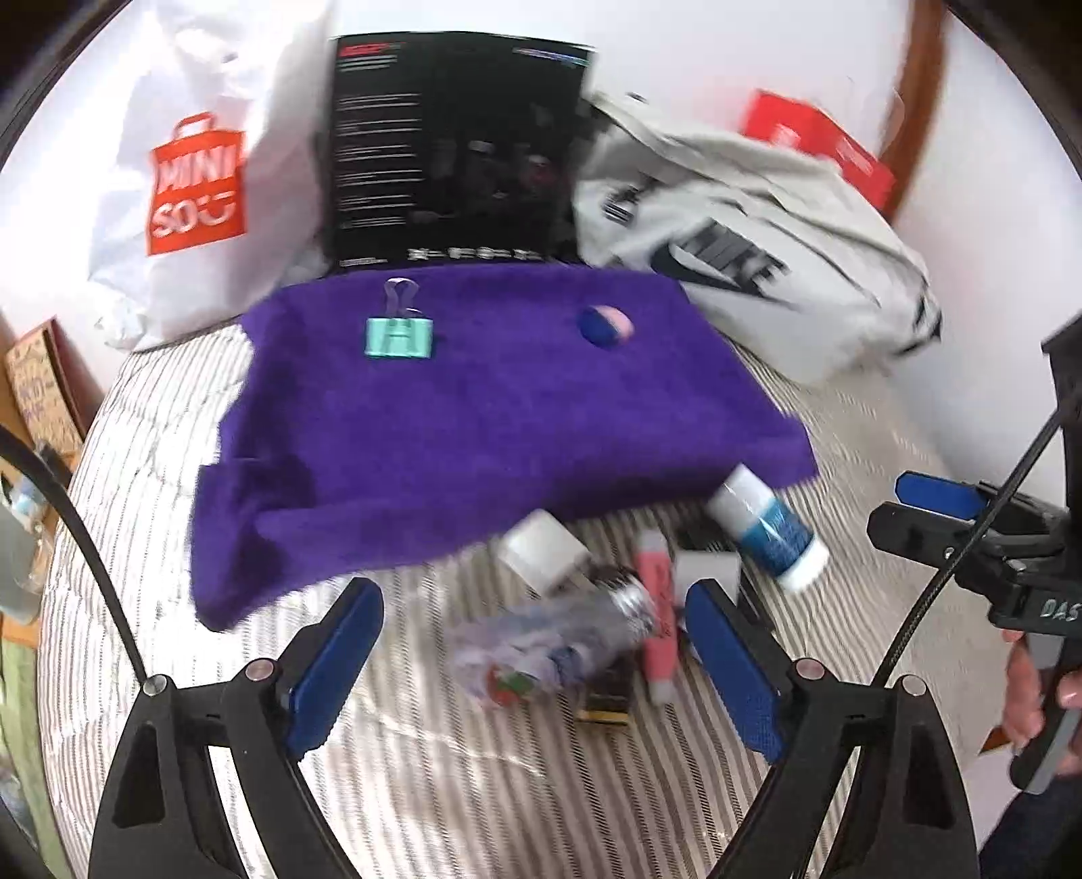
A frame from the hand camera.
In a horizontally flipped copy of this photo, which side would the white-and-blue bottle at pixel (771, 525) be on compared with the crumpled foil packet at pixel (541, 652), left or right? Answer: Left.
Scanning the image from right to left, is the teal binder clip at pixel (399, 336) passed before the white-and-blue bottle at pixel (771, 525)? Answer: No.
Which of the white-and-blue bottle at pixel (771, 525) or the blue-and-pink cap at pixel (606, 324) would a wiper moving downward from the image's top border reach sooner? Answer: The blue-and-pink cap.
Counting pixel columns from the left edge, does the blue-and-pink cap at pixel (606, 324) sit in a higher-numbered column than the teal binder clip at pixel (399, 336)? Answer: Yes.
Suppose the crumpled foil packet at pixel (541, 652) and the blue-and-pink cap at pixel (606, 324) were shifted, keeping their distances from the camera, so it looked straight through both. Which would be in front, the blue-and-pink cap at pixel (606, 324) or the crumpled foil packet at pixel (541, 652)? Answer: The crumpled foil packet.
